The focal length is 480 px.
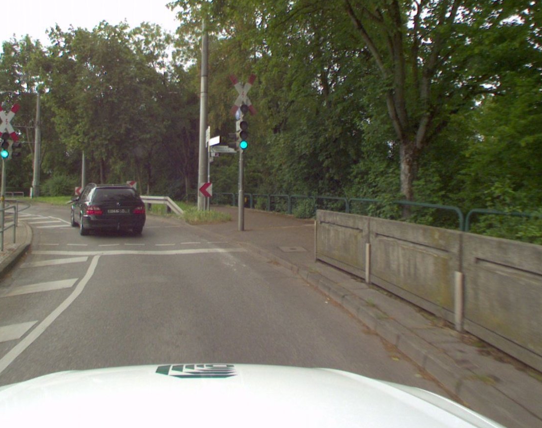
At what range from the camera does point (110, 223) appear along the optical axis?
12123mm

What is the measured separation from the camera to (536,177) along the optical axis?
9281mm

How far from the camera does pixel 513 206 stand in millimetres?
8213

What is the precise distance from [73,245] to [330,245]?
643 cm

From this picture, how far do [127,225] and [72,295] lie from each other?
20.3ft

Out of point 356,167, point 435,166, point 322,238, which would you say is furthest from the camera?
point 356,167

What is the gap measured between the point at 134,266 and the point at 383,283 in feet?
14.7

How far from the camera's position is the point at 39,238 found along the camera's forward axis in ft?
39.9

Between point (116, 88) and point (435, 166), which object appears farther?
point (116, 88)

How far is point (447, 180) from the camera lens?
13.8 metres

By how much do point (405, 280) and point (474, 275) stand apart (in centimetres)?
129

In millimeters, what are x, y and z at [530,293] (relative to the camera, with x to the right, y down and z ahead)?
(1788, 544, 3808)

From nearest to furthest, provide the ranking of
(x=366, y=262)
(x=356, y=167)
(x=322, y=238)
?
(x=366, y=262) < (x=322, y=238) < (x=356, y=167)

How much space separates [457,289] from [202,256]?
5.93 m

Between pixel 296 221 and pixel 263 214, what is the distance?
4685 mm

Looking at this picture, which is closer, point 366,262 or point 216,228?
point 366,262

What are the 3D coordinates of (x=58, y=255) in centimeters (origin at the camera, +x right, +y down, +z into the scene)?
(-443, 88, 943)

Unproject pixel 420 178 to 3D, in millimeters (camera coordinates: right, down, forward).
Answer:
(3873, -959, 13720)

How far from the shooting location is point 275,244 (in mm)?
11016

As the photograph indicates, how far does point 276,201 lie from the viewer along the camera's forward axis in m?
25.0

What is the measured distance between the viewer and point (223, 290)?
688 cm

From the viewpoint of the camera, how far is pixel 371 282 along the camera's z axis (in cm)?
676
